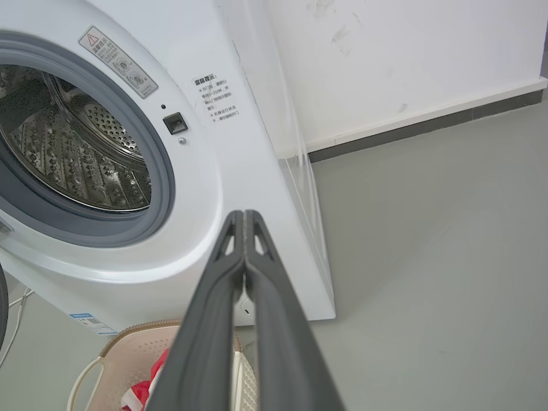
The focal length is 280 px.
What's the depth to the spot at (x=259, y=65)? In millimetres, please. 358
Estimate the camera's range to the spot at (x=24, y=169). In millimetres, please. 458
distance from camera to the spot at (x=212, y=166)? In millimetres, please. 346
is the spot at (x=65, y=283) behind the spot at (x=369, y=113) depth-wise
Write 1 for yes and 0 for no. 0
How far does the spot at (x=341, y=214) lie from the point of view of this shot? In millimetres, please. 812
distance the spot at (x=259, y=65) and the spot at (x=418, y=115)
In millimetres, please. 715
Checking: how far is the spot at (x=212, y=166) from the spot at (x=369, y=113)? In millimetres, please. 719
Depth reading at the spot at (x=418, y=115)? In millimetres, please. 897
